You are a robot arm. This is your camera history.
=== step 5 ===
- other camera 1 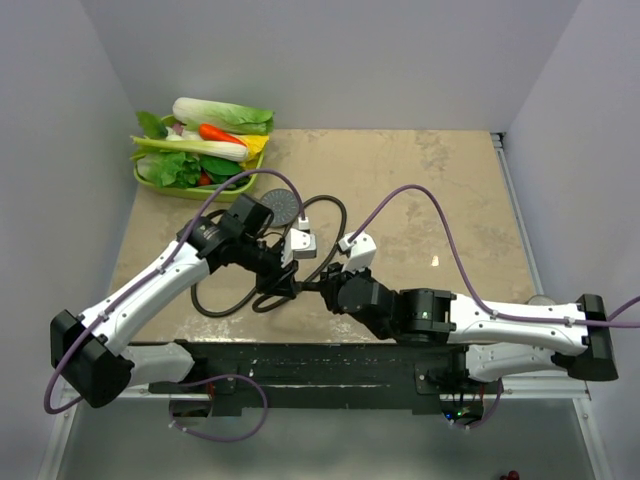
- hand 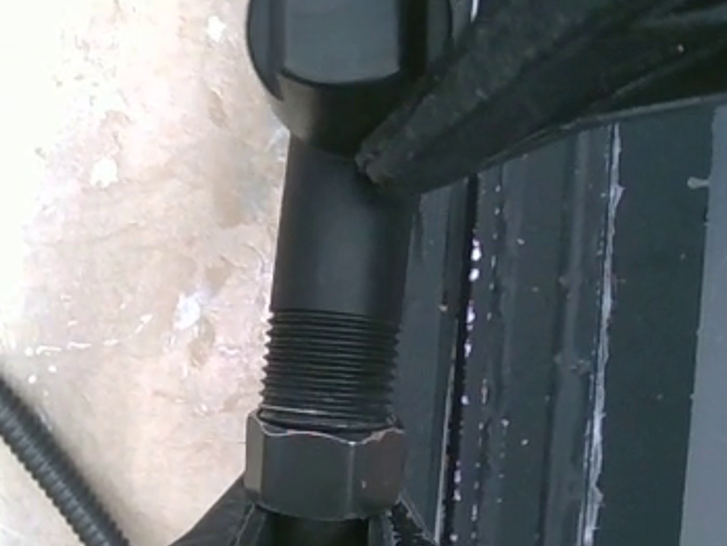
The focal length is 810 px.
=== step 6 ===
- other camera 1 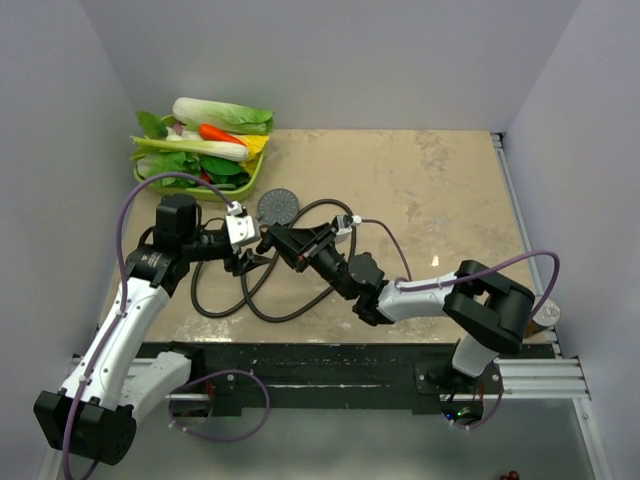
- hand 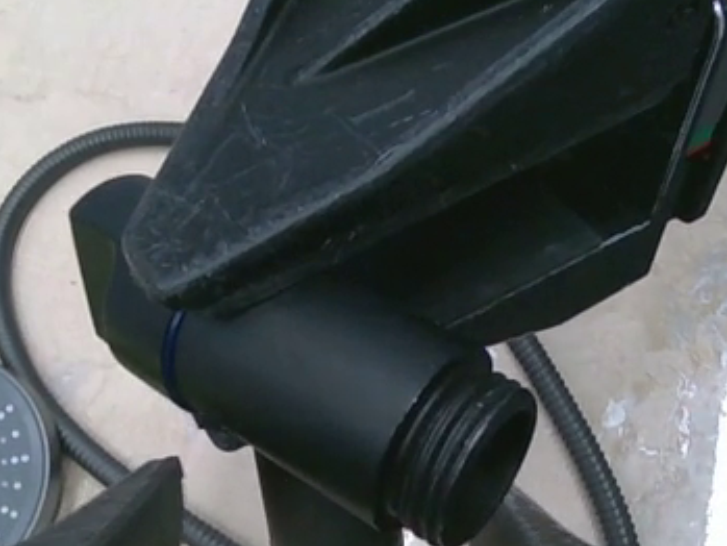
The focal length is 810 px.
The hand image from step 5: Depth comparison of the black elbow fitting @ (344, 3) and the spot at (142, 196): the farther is the spot at (142, 196).
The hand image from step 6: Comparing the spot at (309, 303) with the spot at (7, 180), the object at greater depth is the spot at (7, 180).
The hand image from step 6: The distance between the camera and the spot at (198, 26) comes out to 19.8 inches.
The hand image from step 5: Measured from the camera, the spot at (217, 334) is 12.3 inches away.
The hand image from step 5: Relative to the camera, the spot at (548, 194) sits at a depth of 13.8 inches.
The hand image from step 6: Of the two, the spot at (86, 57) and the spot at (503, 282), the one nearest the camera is the spot at (503, 282).
